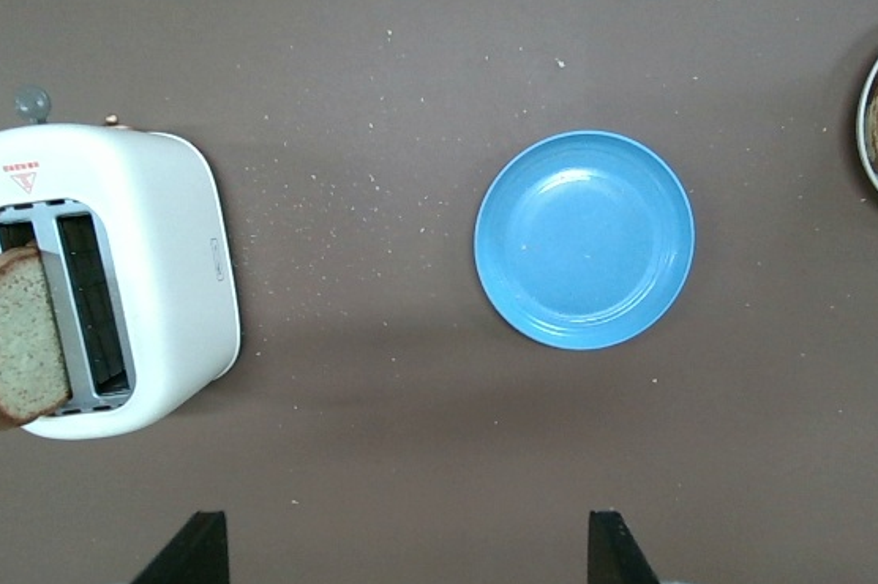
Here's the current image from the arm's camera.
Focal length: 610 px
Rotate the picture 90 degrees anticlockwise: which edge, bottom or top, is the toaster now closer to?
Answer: Bottom
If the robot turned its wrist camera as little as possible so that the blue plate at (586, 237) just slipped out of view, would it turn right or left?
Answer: Left
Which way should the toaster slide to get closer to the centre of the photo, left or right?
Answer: Right
